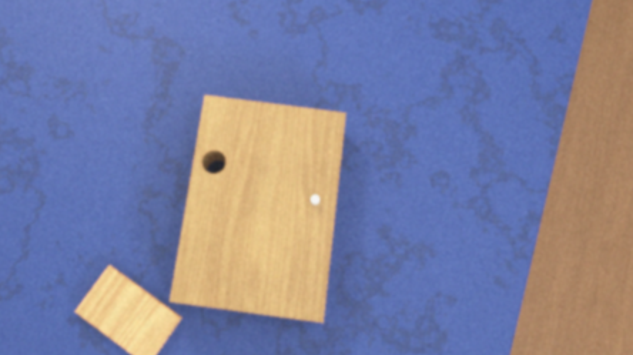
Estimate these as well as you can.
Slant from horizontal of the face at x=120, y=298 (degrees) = 0
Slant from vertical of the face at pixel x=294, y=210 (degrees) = 90
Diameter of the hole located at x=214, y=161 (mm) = 16
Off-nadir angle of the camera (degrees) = 11
